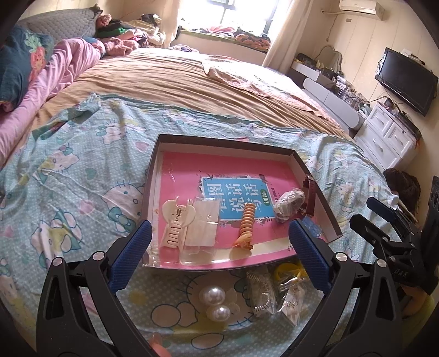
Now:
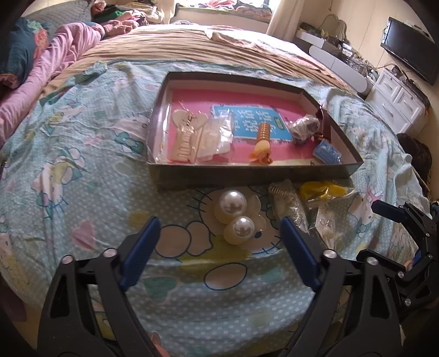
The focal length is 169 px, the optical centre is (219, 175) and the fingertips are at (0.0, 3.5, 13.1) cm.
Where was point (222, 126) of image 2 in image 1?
[209, 214]
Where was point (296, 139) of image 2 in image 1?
[279, 219]
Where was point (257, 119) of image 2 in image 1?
[244, 195]
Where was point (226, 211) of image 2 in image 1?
[208, 302]
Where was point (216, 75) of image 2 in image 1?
[207, 139]
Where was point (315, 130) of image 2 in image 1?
[299, 205]
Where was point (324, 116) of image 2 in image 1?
[310, 186]
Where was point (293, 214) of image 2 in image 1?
[264, 299]
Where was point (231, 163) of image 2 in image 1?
[214, 259]
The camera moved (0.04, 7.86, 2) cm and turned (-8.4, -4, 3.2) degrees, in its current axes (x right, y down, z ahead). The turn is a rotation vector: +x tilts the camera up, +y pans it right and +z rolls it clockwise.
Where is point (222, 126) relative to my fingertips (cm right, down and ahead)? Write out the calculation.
In image 1: (209, 214)
Lens distortion: small
Corrected for the turn = (209, 214) rotated by (8.4, 4, -3.2) degrees = (222, 189)
Parallax in y = 189 − 126 = 63 px
Pixels from centre = 189 − 175 = 14 px
Depth = (focal length × move down − pixels from centre × move ahead) ÷ parallax = (169 × 7.86 − 14 × 2) ÷ 63 = (1328.34 − 28) ÷ 63 = 1300.34 ÷ 63 = 20.6 cm
Right of the camera ≈ 0.3 cm
Down from the camera ≈ -6.2 cm
Offset = (right, down, depth) − fingertips = (0.3, -6.2, 20.6) − (0.0, 3.5, 13.1) = (0.3, -9.7, 7.5) cm
Between the fingers? no
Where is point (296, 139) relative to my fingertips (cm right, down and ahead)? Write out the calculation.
In image 1: (279, 219)
Lens distortion: too large to triangulate
Estimated depth ≈ 22.5 cm
Right of the camera ≈ 11.2 cm
Down from the camera ≈ -5.2 cm
Offset = (right, down, depth) − fingertips = (11.2, -5.2, 22.5) − (0.0, 3.5, 13.1) = (11.2, -8.7, 9.4) cm
Between the fingers? no
